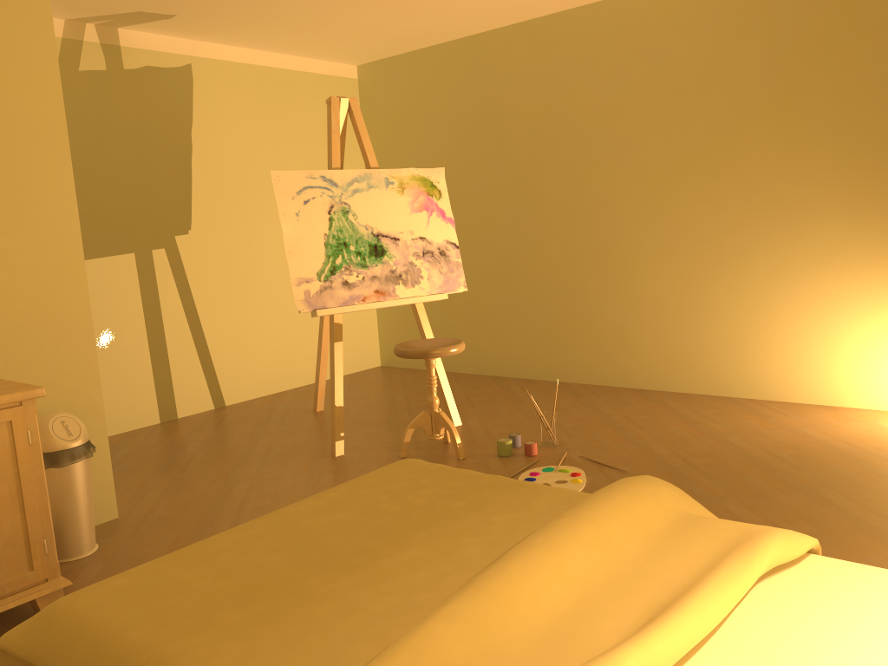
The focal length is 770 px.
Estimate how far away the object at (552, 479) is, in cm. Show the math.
Edge pixels: (520, 474), (585, 483)
Actual span ≈ 28.3 cm
Span in the image = √((585 − 520)² + (483 − 474)²) = 66 px
Depth = focal length × actual span ÷ span in the image = 770 × 28.3 ÷ 66 = 330.2 cm
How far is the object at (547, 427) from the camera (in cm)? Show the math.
Edge pixels: (542, 413), (544, 445)
Actual span ≈ 15.7 cm
Span in the image = √((544 − 542)² + (445 − 413)²) = 32 px
Depth = focal length × actual span ÷ span in the image = 770 × 15.7 ÷ 32 = 377.8 cm
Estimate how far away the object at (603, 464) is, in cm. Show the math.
Edge pixels: (580, 456), (626, 472)
Actual span ≈ 22.3 cm
Span in the image = √((626 − 580)² + (472 − 456)²) = 49 px
Depth = focal length × actual span ÷ span in the image = 770 × 22.3 ÷ 49 = 350.4 cm
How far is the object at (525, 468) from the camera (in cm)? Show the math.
Edge pixels: (511, 477), (538, 460)
Actual span ≈ 14.5 cm
Span in the image = √((538 − 511)² + (477 − 460)²) = 32 px
Depth = focal length × actual span ÷ span in the image = 770 × 14.5 ÷ 32 = 348.9 cm
